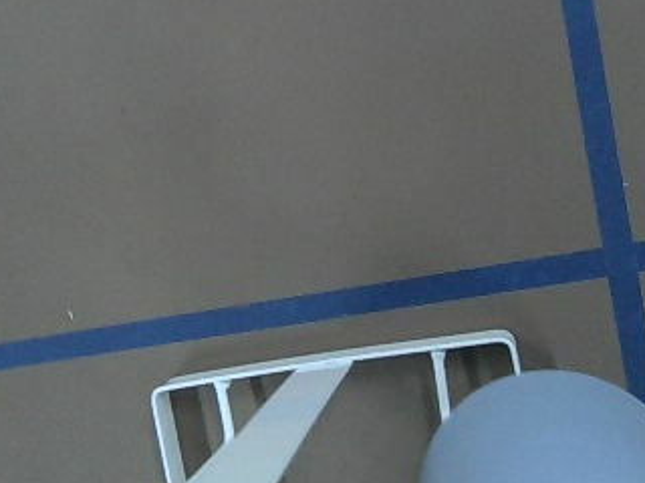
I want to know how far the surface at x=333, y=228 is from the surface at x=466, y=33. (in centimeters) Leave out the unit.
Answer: 8
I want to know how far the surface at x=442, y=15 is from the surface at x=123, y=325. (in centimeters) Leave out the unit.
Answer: 16
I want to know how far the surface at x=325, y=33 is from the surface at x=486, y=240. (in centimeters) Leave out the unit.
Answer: 9
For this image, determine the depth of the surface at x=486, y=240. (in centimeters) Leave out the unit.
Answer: 32
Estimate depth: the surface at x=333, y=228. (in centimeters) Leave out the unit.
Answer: 33
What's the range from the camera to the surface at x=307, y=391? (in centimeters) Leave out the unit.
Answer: 29
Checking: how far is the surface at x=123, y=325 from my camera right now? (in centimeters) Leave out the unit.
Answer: 36
